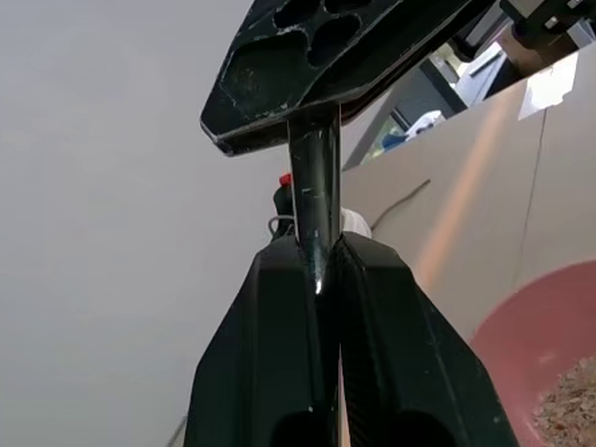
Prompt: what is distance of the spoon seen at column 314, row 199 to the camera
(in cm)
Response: 9.8

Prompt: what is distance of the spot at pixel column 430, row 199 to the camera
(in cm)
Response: 61.8

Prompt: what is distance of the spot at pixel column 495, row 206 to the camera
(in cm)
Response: 51.6

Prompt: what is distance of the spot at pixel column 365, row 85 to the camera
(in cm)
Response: 9.5

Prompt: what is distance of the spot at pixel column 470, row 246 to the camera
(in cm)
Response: 49.7

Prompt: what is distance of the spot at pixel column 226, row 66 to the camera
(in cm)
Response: 10.4

